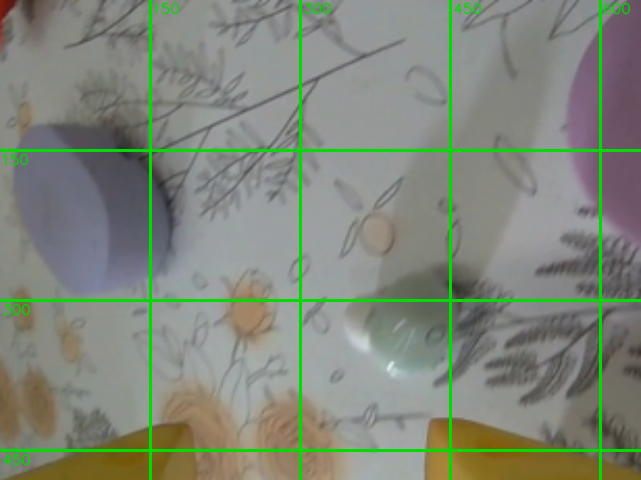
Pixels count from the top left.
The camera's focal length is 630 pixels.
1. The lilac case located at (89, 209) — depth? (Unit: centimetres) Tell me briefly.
17.1 cm, roughly.
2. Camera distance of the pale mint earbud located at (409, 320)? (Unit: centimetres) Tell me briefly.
About 12.5 cm.
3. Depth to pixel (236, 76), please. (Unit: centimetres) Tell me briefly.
Looks like 16.4 cm.
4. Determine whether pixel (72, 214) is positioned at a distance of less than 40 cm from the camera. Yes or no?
yes
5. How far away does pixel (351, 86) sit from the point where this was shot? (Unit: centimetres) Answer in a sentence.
It's roughly 14.1 cm from the lens.
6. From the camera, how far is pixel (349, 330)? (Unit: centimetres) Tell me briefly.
Somewhere near 14.9 cm.
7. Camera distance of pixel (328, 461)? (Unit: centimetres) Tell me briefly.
Maybe 16.0 cm.
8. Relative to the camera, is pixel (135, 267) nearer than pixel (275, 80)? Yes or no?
no
